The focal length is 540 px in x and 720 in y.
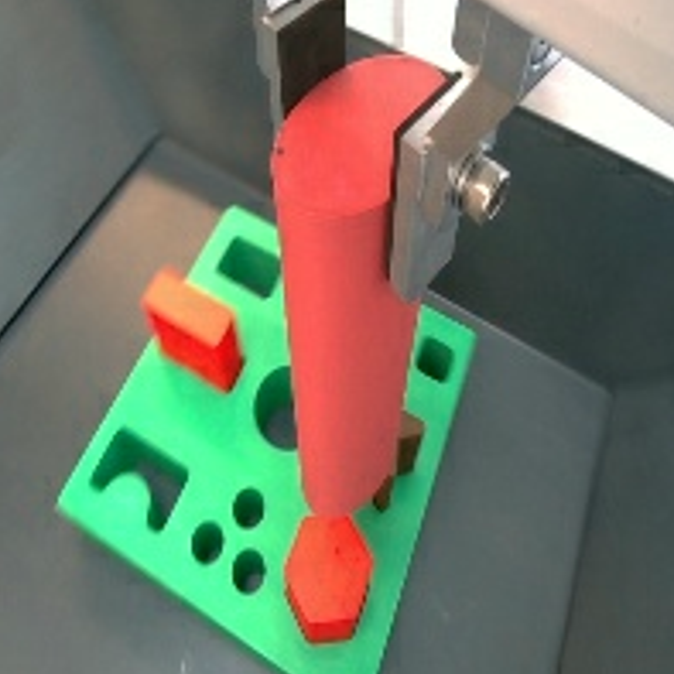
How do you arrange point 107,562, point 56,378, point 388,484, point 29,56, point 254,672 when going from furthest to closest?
1. point 29,56
2. point 56,378
3. point 107,562
4. point 254,672
5. point 388,484

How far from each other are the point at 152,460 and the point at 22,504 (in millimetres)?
108

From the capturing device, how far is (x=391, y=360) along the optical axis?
0.596 feet

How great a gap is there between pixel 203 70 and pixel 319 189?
0.423 m

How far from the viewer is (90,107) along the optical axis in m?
0.526

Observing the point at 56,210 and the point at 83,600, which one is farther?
the point at 56,210

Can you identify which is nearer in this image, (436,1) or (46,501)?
(46,501)

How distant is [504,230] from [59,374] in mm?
391

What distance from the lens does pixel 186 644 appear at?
14.94 inches

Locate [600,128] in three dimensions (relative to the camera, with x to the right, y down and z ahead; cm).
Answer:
(23.1, -13.7, 46.0)

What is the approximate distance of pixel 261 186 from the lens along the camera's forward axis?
21.26 inches

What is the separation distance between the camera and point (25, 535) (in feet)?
1.327

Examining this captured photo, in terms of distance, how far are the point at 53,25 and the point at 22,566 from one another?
0.373 m

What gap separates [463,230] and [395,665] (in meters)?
0.266

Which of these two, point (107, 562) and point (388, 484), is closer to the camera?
point (388, 484)

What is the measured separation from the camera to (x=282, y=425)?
443mm

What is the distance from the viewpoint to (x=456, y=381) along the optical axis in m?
0.412

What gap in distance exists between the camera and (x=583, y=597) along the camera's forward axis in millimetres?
391

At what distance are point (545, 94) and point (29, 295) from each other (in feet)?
1.617

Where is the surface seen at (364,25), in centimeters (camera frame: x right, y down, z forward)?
(2.8, -23.5, 52.7)

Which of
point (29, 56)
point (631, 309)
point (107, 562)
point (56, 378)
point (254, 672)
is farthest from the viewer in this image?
point (29, 56)

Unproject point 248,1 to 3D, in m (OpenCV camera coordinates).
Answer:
(-0.077, -0.218, 0.453)

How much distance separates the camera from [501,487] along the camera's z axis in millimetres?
432
